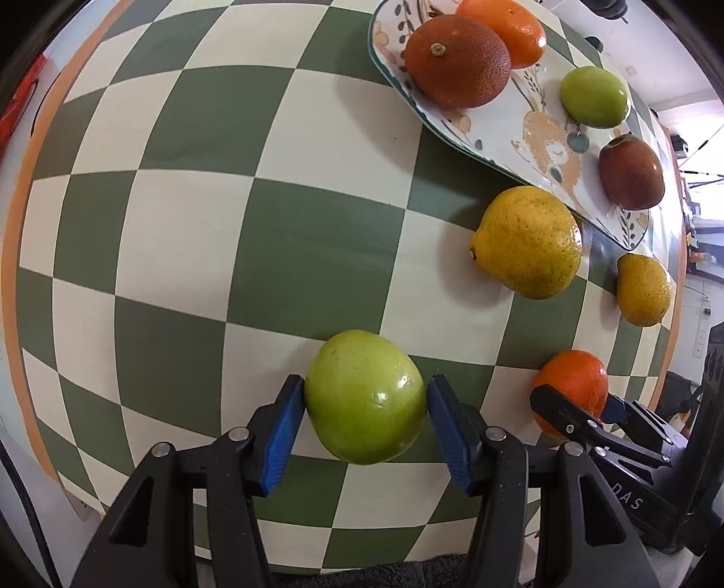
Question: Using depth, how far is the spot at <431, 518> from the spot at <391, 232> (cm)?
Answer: The spot at <391, 232> lies at a distance from the spot at <431, 518> of about 21.8 cm.

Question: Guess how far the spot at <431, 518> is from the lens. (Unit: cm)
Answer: Measured from the camera, the spot at <431, 518> is 17.4 cm away.

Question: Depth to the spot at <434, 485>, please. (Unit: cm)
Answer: Looking through the camera, the spot at <434, 485> is about 16.6 cm away.

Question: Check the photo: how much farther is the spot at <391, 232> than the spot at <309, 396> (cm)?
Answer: In this image, the spot at <391, 232> is behind the spot at <309, 396> by roughly 2.9 cm.

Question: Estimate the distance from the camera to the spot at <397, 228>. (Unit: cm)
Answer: The camera sees the spot at <397, 228> at a depth of 13.5 cm.

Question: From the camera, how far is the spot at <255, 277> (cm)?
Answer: Along the camera's viewing axis, the spot at <255, 277> is 12.7 cm out.

